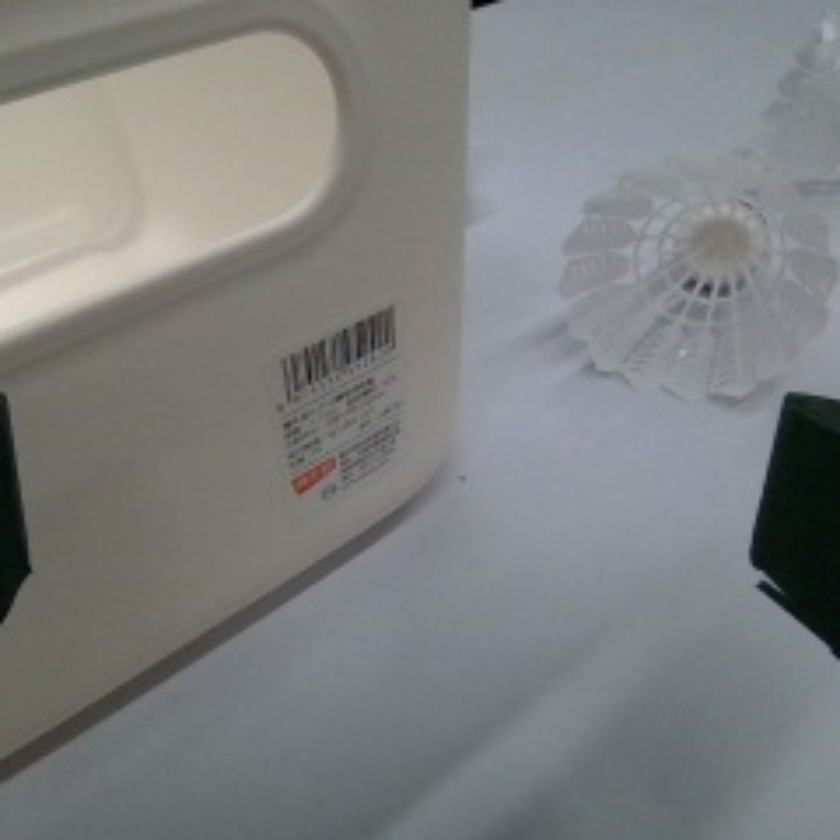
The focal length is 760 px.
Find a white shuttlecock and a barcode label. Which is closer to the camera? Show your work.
White shuttlecock: at (698, 278), depth: about 19.8 cm
Barcode label: at (358, 341), depth: about 13.8 cm
Comparison: 13.8 < 19.8
Answer: barcode label
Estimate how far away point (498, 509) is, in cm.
18.1
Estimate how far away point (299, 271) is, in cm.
12.1
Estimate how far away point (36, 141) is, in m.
0.309
